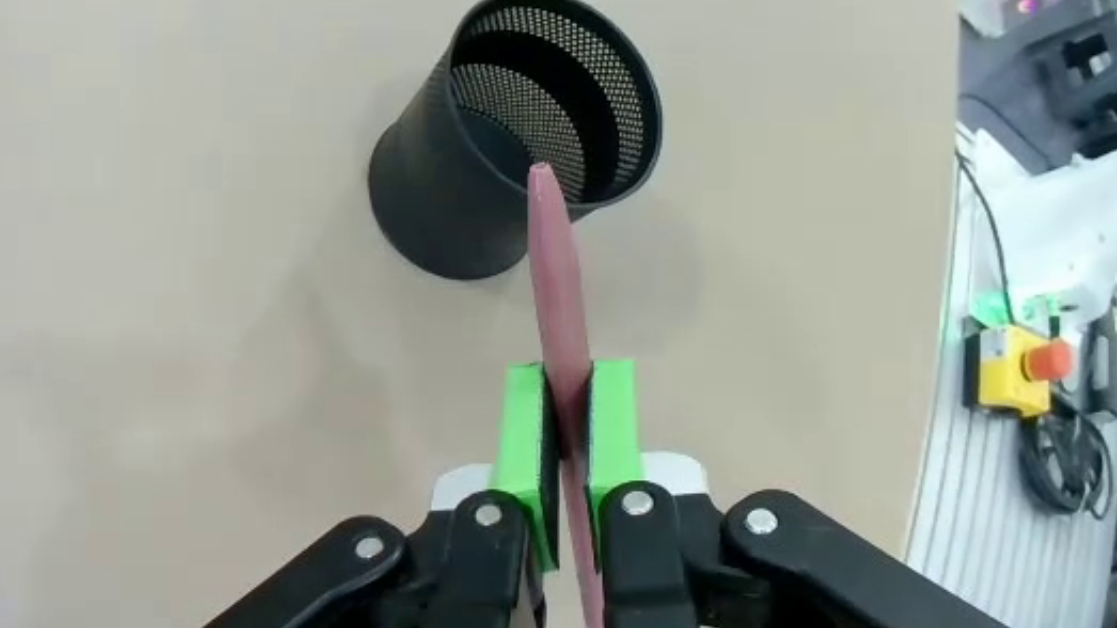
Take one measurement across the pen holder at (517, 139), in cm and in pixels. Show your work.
Physical size ≈ 12.5 cm
Edge pixels: (434, 273), (608, 22)
Size in the image = √((608 - 434)² + (273 - 22)²) = 305 px
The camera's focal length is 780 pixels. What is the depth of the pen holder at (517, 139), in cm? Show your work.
Depth = focal length × physical size / size in the image = 780 × 12.5 / 305 = 32.0 cm
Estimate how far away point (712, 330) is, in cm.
38.5
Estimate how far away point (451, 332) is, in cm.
32.1
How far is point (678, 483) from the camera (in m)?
0.117
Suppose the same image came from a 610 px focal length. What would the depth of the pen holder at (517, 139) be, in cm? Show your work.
Depth = focal length × physical size / size in the image = 610 × 12.5 / 305 = 25.0 cm
